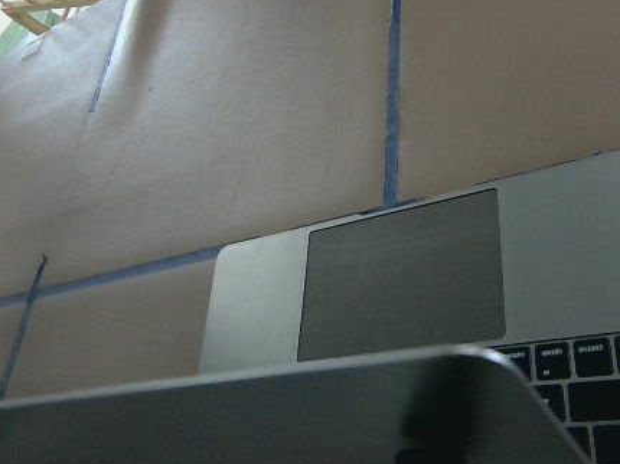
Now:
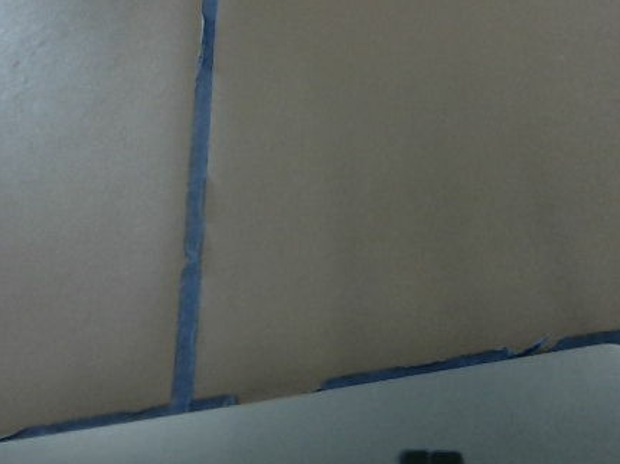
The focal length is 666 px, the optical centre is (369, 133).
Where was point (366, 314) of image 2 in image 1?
[499, 150]
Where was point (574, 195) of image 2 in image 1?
out of view
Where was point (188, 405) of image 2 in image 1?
[394, 205]
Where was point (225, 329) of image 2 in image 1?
[414, 165]
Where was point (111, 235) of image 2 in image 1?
[339, 123]
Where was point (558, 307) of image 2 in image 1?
[609, 136]
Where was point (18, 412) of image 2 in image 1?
[289, 221]
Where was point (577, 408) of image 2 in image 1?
[613, 179]
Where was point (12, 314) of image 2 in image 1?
[279, 171]
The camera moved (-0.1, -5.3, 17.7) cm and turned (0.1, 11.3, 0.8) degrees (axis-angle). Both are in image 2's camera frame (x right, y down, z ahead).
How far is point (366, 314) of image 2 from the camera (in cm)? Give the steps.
Same point in image 1: (499, 150)
Lens distortion: small
Corrected for the turn = (499, 150) rotated by (-0.1, -11.3, -0.8) degrees = (366, 150)
Shift in y = 150 - 314 = -164 px
Pixels from centre = 150 - 133 = 17 px
Depth = (focal length · move down - pixels from centre · move ahead) / shift = (666 · (-5.3) - 17 · 17.7) / (-164) = (-3529.8 - 300.9) / (-164) = -3830.7 / (-164) = 23.4 cm
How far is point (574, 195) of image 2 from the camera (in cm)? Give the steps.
Same point in image 1: out of view, so can't triangulate
Depth ≈ 21.9 cm
